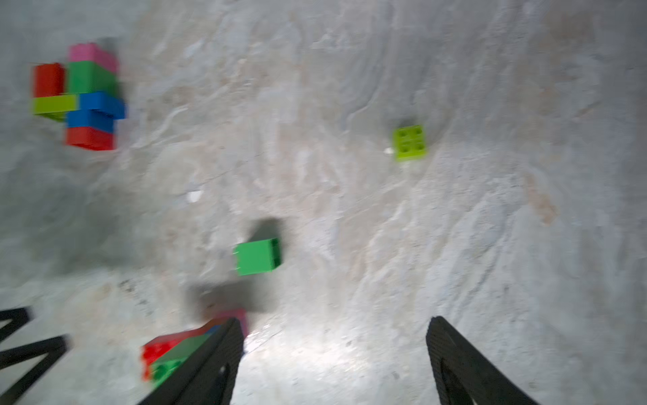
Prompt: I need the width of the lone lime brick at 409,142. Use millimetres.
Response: Around 35 mm across.

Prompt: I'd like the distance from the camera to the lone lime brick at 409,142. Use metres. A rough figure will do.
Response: I'd say 0.25 m.

